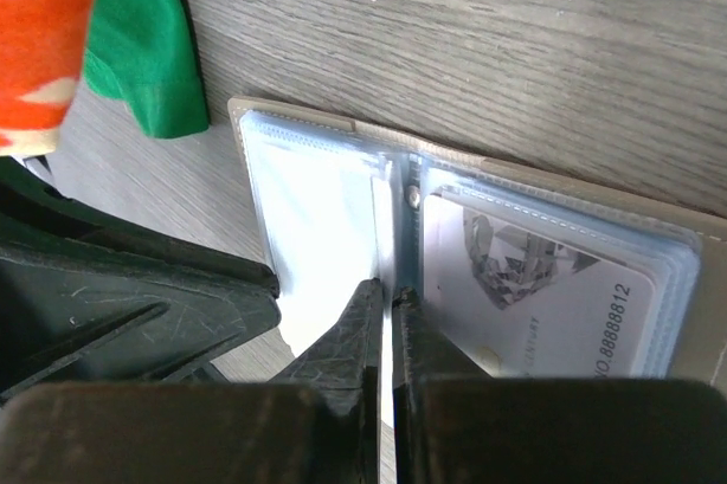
**If the image were mirrored left to right before planning, on which side, right or left, would the green cloth at <139, 47> appear? Answer in JSON.**
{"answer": "right"}

**After flipping this image so left swaps with right, is the green cloth at <139, 47> on the right or left? Answer in JSON.**
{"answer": "right"}

